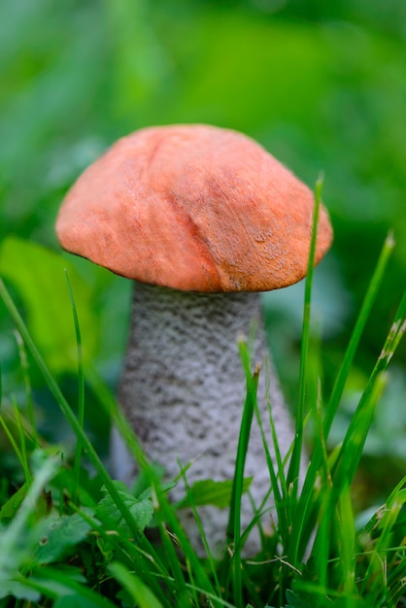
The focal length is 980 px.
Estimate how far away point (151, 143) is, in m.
0.300
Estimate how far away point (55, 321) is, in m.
0.383
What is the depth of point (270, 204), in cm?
28.1
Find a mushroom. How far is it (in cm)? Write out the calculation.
Position in the image: (193, 290)
Edge pixels: (185, 124), (214, 550)
Apparent size = √((214 − 185)² + (550 − 124)²) = 427 px
Actual size ≈ 12.5 cm
Depth = focal length × actual size ÷ apparent size = 980 × 12.5 ÷ 427 = 28.7 cm
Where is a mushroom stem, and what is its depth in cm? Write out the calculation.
Position in the image: (197, 395)
Edge pixels: (176, 290), (222, 547)
Apparent size = √((222 − 176)² + (547 − 290)²) = 261 px
Actual size ≈ 8.2 cm
Depth = focal length × actual size ÷ apparent size = 980 × 8.2 ÷ 261 = 30.8 cm
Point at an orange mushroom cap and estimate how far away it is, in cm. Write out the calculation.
Position in the image: (192, 212)
Edge pixels: (66, 198), (330, 227)
Apparent size = √((330 − 66)² + (227 − 198)²) = 266 px
Actual size ≈ 7.5 cm
Depth = focal length × actual size ÷ apparent size = 980 × 7.5 ÷ 266 = 27.6 cm
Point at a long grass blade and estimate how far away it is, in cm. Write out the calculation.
Position in the image: (334, 402)
Edge pixels: (293, 562), (389, 233)
Apparent size = √((389 − 293)² + (562 − 233)²) = 343 px
Actual size ≈ 8.5 cm
Depth = focal length × actual size ÷ apparent size = 980 × 8.5 ÷ 343 = 24.3 cm
